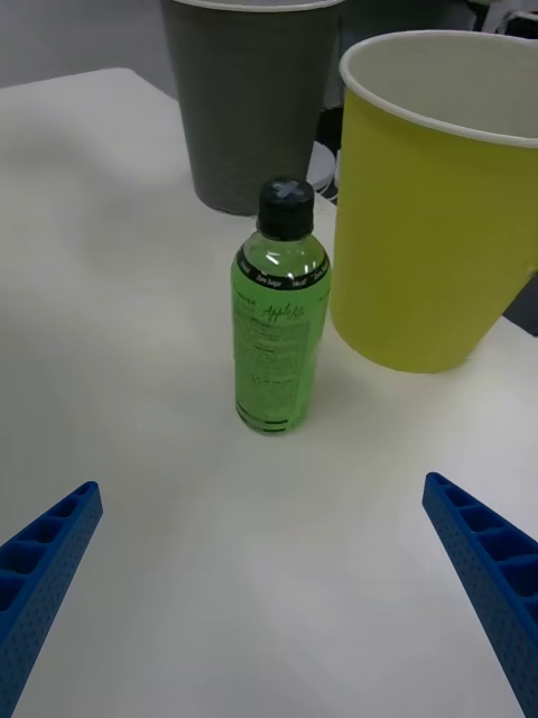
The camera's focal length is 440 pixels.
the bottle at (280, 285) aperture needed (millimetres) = 58
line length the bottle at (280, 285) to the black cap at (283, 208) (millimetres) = 43
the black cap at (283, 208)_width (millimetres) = 29
